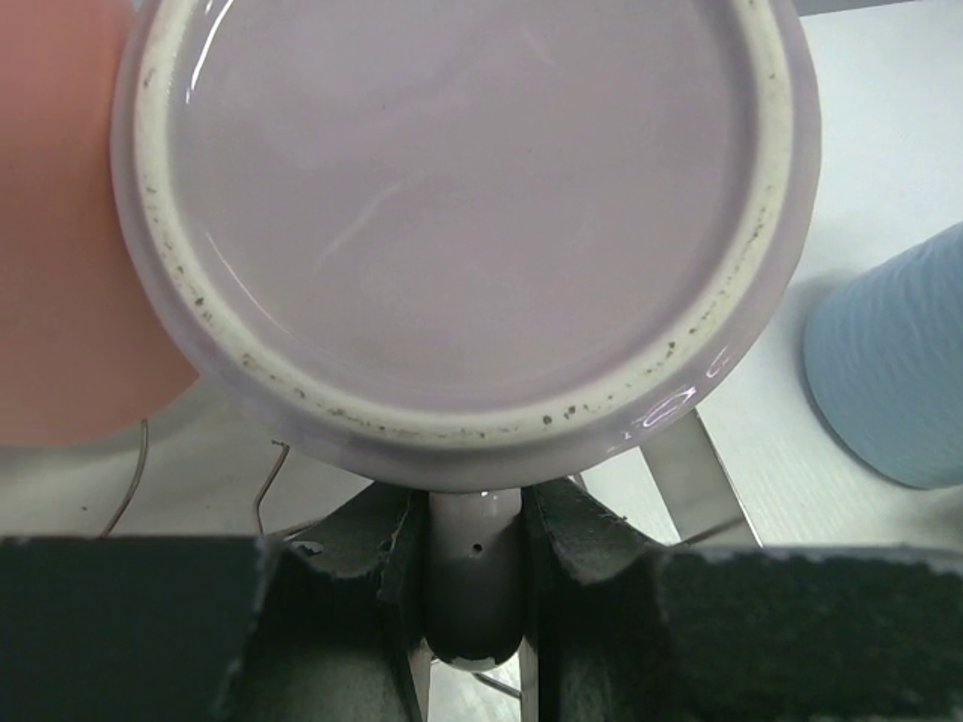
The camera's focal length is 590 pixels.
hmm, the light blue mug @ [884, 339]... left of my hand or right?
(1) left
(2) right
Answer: (2)
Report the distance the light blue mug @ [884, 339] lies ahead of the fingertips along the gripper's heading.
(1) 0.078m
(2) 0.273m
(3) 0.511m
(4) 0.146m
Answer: (1)
